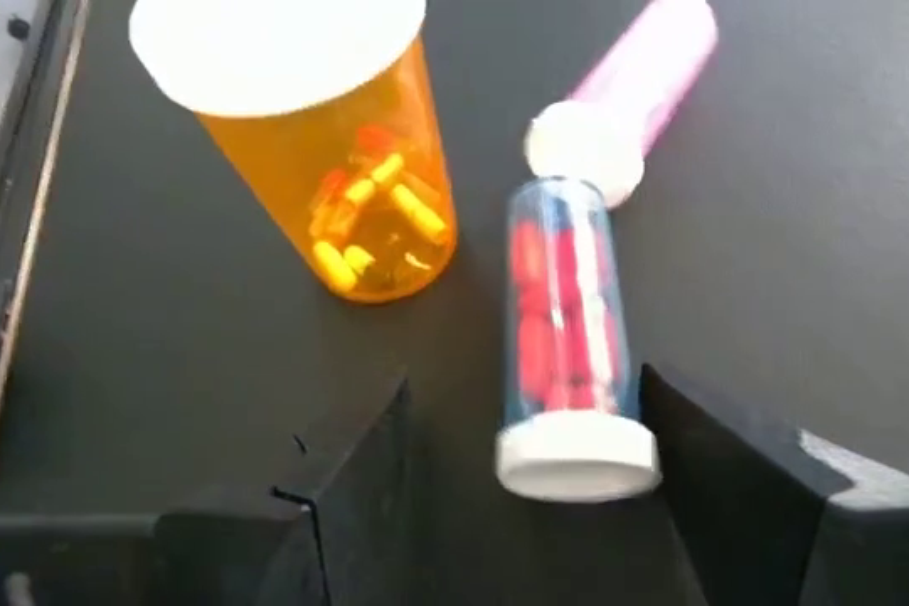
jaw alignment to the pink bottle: 1.3 centimetres to the right; 4.7 centimetres up.
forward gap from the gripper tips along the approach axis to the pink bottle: 3.3 centimetres.
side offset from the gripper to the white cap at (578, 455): 0.3 centimetres to the right.
